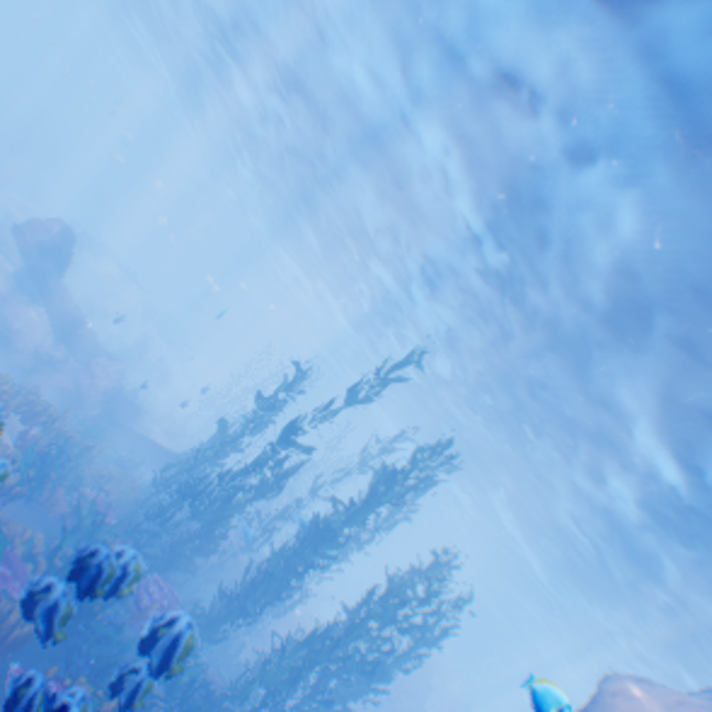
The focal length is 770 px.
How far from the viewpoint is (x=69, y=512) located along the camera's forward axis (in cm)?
1456

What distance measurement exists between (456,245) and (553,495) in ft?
44.6

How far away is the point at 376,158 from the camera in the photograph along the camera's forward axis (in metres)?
24.7

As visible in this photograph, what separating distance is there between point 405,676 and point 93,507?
21210mm

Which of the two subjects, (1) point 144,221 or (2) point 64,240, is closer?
(2) point 64,240

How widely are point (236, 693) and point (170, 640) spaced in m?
6.66

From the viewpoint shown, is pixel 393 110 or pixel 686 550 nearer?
pixel 393 110

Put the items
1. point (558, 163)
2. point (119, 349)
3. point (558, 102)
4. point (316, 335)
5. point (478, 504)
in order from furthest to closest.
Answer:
point (316, 335) → point (478, 504) → point (119, 349) → point (558, 163) → point (558, 102)

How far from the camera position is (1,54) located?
208 feet

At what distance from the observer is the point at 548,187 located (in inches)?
659

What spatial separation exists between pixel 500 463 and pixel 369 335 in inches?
470

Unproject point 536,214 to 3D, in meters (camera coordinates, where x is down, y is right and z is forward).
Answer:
(-3.11, 3.90, 17.97)

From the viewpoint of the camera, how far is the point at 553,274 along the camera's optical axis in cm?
1922

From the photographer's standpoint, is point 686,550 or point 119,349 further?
point 119,349

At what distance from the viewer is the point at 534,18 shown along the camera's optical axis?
13.5m

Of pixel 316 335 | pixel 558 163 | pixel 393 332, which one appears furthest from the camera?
pixel 316 335

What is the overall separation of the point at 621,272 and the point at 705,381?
2743mm

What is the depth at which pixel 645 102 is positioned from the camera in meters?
12.6

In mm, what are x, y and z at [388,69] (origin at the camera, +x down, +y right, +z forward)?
(-7068, 678, 19726)

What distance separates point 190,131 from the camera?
55.5m

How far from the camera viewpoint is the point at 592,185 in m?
15.3

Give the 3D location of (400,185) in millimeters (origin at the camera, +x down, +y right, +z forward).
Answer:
(-5201, 1221, 24394)

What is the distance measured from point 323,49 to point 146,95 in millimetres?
46150
